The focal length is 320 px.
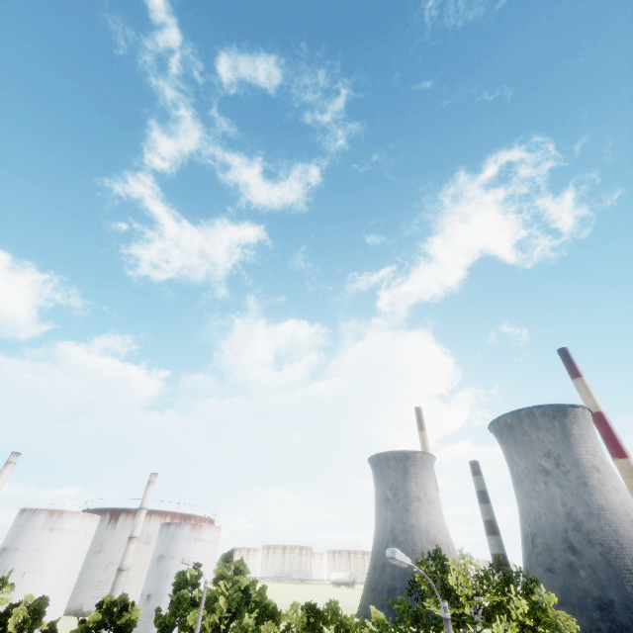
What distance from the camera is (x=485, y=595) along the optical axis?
13883 mm

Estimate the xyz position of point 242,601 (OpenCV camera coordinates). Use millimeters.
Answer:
(-7083, 27427, 30422)

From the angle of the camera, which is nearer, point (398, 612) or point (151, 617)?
point (398, 612)

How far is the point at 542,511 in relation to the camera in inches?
2766

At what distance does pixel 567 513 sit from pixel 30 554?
330ft

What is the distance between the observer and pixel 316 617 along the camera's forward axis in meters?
23.4

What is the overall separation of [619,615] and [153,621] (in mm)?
73235

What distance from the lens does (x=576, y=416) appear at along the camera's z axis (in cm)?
7762

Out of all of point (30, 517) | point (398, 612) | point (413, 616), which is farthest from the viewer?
point (30, 517)

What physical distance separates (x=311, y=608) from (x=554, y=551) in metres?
69.5

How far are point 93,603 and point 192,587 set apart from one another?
68.8 meters

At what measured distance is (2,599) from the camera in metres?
32.4

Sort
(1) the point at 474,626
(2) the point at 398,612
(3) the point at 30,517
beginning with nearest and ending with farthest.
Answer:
(1) the point at 474,626 → (2) the point at 398,612 → (3) the point at 30,517

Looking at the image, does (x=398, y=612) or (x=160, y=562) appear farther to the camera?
(x=160, y=562)

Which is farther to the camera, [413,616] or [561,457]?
[561,457]

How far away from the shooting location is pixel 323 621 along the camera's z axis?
76.4ft

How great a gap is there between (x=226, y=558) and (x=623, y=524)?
78.1m

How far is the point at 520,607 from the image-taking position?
13.7 metres

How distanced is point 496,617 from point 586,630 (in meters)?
70.1

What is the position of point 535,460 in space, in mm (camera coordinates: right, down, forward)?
(52476, 34471, 75812)

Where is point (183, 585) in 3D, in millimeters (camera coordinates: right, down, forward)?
(-15801, 31896, 37594)

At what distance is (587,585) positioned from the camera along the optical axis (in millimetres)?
58000

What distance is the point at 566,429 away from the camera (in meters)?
75.9
